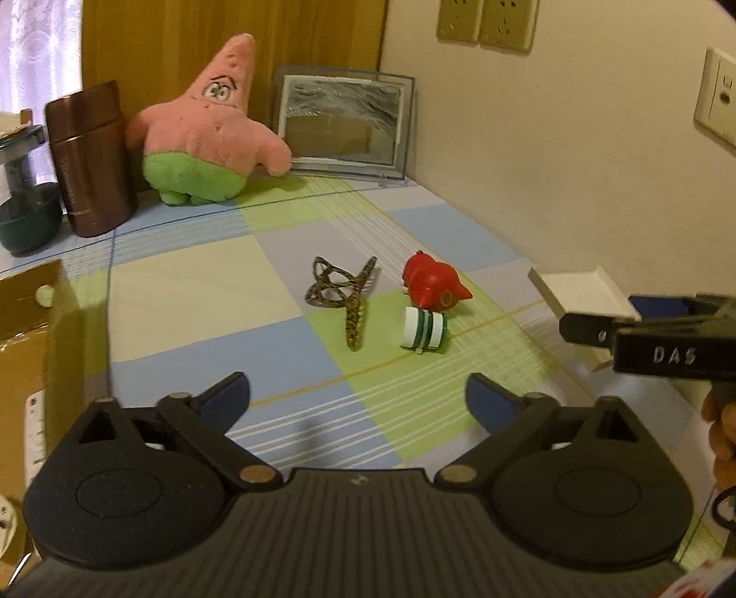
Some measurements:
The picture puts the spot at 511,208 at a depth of 41.1 centimetres.
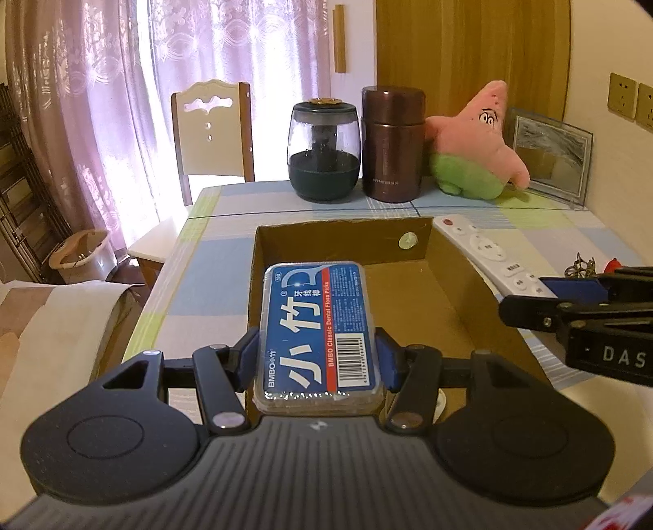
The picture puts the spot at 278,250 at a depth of 34.9 centimetres.
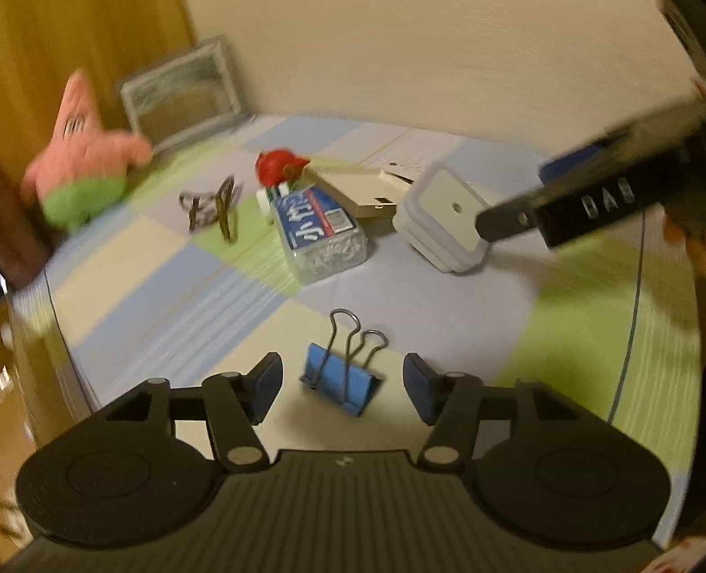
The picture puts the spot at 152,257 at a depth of 30.3 centimetres.
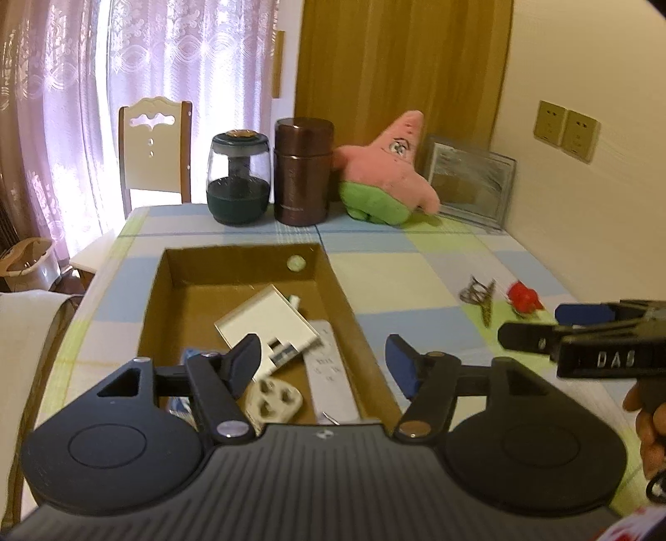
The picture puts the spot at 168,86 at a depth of 109.3 centimetres.
